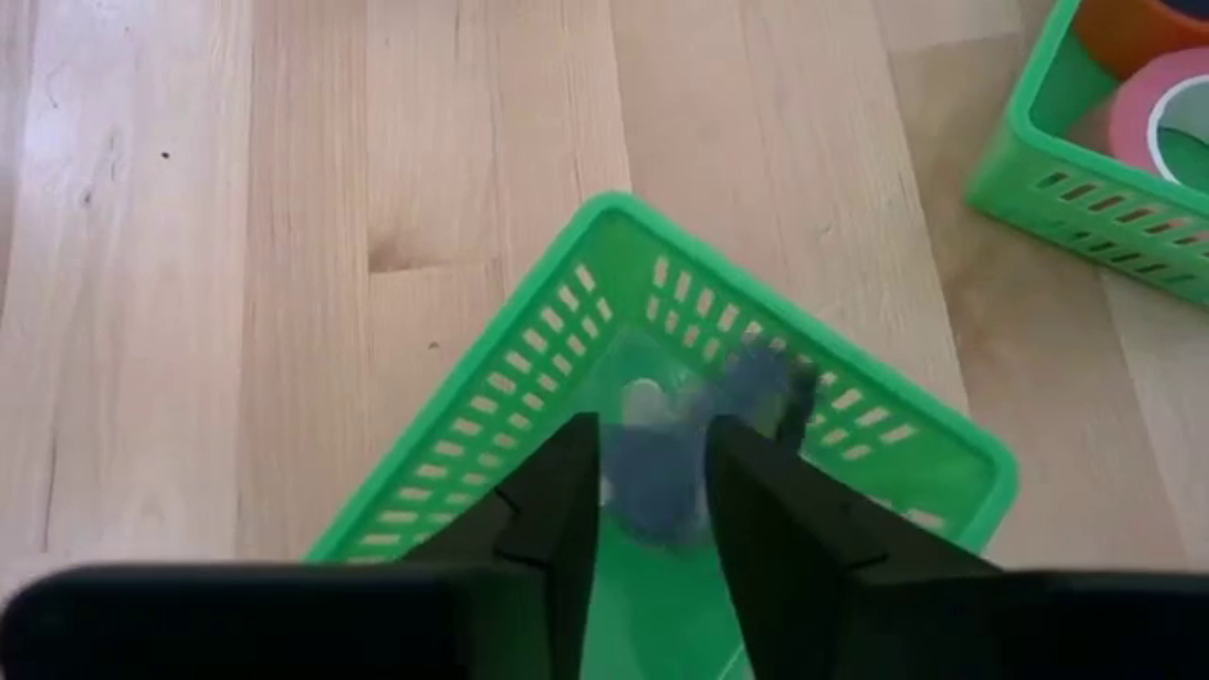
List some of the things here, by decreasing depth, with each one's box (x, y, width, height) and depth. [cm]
- green plastic basket: [310, 195, 706, 485]; 17.8 cm
- pink tape roll: [1103, 47, 106, 136]; 16.4 cm
- green plastic basket: [969, 0, 240, 304]; 16.1 cm

